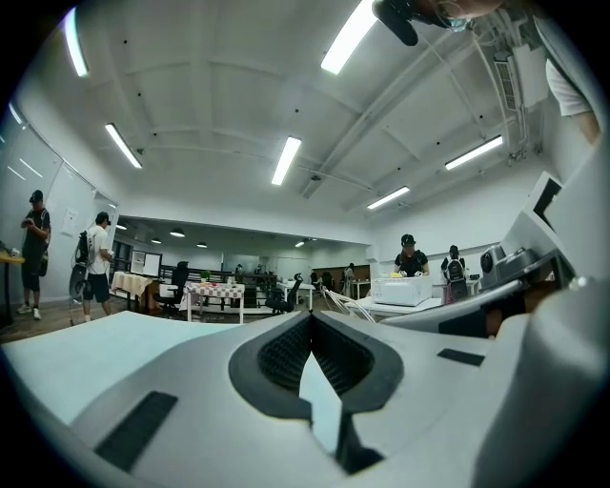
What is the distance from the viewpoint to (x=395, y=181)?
9.935ft

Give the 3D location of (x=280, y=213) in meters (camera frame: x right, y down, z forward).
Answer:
(-0.724, -0.761, 3.838)

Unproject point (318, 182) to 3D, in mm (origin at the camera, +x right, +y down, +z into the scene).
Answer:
(293, -1512, 3496)

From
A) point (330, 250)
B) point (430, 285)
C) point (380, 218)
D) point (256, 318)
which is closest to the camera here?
point (430, 285)

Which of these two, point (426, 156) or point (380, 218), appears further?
point (380, 218)

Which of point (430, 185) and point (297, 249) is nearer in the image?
point (430, 185)

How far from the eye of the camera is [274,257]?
206.14 inches

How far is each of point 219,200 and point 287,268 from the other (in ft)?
10.567

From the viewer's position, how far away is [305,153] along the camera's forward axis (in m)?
2.809

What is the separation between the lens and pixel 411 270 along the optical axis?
5.207 ft

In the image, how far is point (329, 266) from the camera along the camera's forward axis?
5.514 metres

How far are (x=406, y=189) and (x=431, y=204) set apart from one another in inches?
57.64

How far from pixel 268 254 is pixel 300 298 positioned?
2.021m

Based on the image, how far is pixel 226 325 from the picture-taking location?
2.241ft

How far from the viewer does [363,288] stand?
16.726ft

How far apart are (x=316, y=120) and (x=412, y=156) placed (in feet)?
6.981

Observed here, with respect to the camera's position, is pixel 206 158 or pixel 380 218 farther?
pixel 380 218

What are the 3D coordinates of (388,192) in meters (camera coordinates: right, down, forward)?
(2.156, -1.328, 3.424)

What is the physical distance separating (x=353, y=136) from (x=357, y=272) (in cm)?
464.3

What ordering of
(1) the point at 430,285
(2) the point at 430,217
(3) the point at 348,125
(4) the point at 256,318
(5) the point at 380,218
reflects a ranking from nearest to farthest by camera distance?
1. (1) the point at 430,285
2. (3) the point at 348,125
3. (4) the point at 256,318
4. (2) the point at 430,217
5. (5) the point at 380,218

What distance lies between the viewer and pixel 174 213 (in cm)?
272.9

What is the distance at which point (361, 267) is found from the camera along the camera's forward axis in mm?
5380

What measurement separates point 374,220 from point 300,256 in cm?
306.1
